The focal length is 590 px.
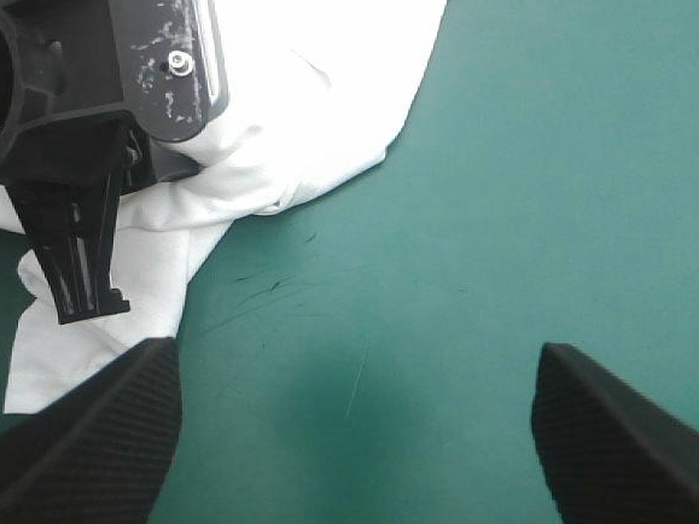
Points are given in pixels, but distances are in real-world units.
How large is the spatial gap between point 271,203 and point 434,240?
9.5 centimetres

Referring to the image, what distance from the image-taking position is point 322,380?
327 millimetres

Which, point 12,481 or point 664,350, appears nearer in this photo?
point 12,481

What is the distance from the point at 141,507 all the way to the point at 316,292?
0.230 metres

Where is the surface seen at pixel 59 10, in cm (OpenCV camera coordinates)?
(-9.4, -8.1, 19.0)

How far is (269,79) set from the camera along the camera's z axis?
1.133ft

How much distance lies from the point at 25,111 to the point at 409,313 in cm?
21.4

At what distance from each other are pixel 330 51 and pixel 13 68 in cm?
20.6

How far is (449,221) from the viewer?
34.2 centimetres

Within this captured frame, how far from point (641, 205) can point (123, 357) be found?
319 millimetres

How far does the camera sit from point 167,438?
0.117 meters

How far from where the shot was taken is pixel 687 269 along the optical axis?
0.339 m

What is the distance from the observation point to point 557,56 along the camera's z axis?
14.14 inches

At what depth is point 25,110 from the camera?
0.601 feet

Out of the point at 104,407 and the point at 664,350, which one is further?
the point at 664,350

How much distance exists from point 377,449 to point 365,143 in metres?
0.168

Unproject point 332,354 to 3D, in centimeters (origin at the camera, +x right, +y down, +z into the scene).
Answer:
(-0.9, 5.0, 32.9)

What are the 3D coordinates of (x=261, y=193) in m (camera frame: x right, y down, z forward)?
(-0.049, -0.038, 0.329)

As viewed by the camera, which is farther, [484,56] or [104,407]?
[484,56]

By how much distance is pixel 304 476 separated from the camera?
31.8 centimetres

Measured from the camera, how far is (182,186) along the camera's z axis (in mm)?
338
